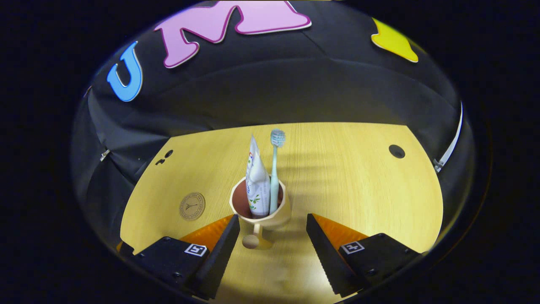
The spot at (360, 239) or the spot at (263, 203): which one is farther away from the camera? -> the spot at (263, 203)
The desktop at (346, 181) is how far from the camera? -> ~24.9 cm
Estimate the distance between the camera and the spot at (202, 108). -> ~38.4 cm
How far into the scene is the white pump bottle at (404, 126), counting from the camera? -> white pump bottle not visible
